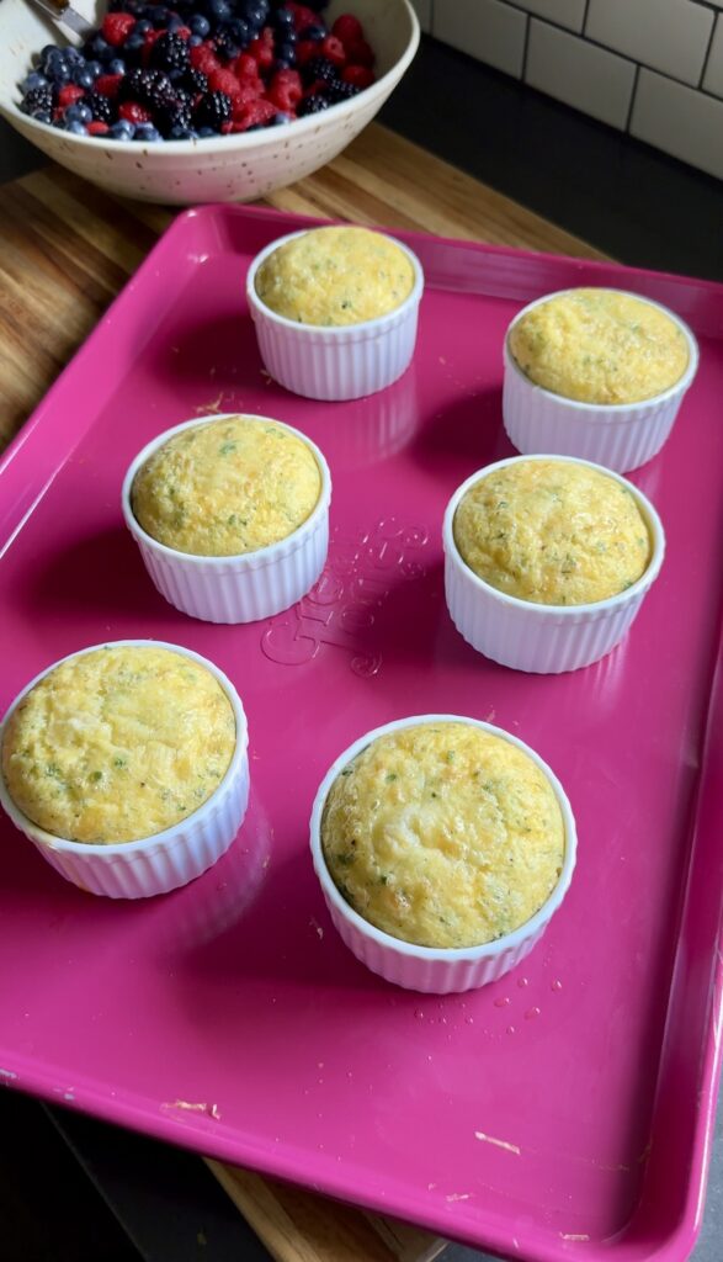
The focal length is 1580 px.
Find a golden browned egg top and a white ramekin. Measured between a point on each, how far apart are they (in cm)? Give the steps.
Golden browned egg top: pixel (444, 834), depth: about 53.1 cm
White ramekin: pixel (436, 959), depth: about 51.9 cm
Difference in the image plane: about 4.0 cm
Depth difference = 53.1 - 51.9 = 1.2 cm
Straight-line distance = sqrt(difference in the image plane^2 + depth difference^2) = sqrt(4.0^2 + 1.2^2) = 4.2 cm
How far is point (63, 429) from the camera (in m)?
0.688
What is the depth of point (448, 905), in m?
0.522
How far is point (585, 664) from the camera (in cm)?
62.1
